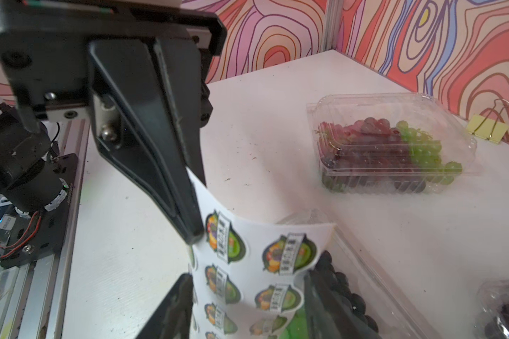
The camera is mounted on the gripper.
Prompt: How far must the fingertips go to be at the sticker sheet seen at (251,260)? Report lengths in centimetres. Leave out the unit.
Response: 1.6

